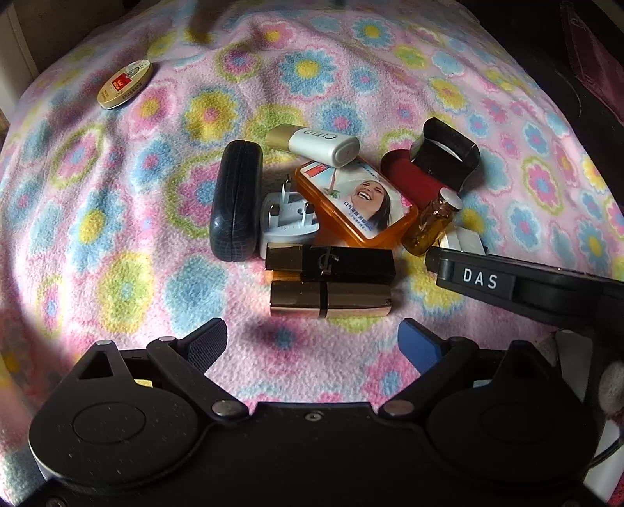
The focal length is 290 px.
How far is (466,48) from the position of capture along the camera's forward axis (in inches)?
13.51

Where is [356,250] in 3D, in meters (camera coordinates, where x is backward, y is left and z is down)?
(-0.177, -0.025, -0.002)

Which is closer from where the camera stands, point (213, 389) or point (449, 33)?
point (213, 389)

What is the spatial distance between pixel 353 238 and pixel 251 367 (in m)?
0.102

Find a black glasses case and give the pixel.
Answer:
[236, 201]

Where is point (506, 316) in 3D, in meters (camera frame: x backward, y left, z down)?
(-0.182, -0.144, 0.047)

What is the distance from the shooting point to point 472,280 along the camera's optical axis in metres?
0.115

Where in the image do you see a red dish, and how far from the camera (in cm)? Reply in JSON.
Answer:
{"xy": [410, 179], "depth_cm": 23.4}

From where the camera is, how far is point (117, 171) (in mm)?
207

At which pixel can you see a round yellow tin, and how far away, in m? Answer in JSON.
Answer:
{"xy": [125, 84], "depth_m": 0.222}

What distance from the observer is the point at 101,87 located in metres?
0.233

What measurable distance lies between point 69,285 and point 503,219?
38.4 centimetres

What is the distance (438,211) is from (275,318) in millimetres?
121

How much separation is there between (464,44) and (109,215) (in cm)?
55.0

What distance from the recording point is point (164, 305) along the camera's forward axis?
0.164m

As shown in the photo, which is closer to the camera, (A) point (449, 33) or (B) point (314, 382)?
(B) point (314, 382)

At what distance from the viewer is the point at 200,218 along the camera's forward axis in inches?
7.91

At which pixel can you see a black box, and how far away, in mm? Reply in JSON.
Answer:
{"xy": [447, 154], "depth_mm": 213}

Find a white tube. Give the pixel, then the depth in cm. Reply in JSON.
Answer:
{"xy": [316, 142], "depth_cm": 19.8}

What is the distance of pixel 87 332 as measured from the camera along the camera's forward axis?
0.498ft

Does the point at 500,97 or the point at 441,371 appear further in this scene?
the point at 500,97

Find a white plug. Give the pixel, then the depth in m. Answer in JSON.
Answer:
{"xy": [289, 222], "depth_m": 0.177}

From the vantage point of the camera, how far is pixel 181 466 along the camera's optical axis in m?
0.040
